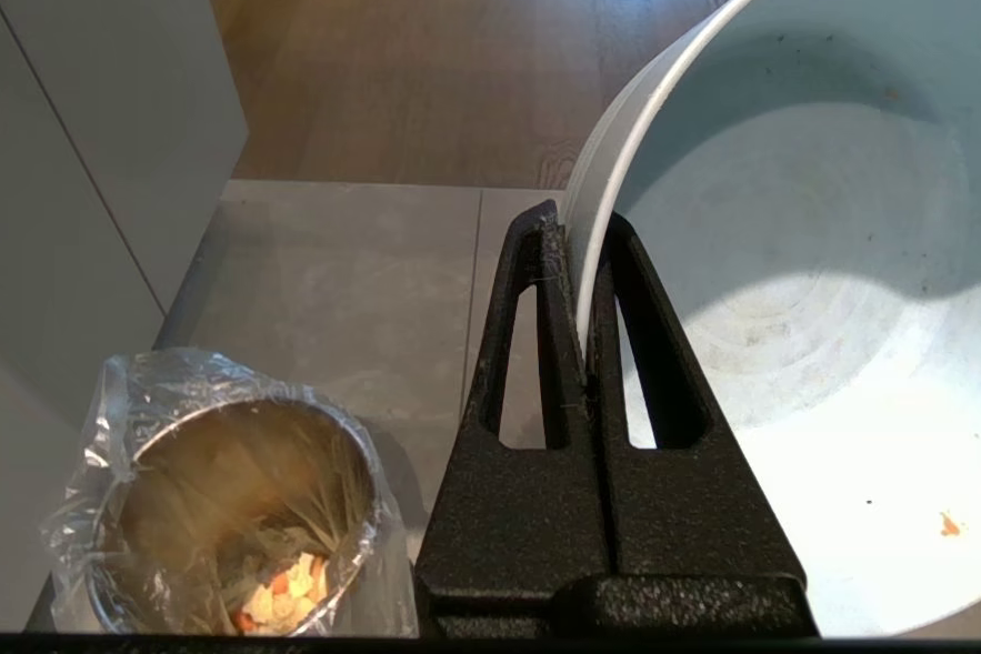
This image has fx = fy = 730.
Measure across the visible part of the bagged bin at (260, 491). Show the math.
True size ~ 21.9 cm
Endpoints: (67, 490), (390, 493)
Size in pixels = sqrt((390 - 67)**2 + (493 - 490)**2) = 323 px
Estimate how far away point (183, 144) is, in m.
0.879
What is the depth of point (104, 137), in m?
0.715
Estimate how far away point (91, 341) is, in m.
0.709
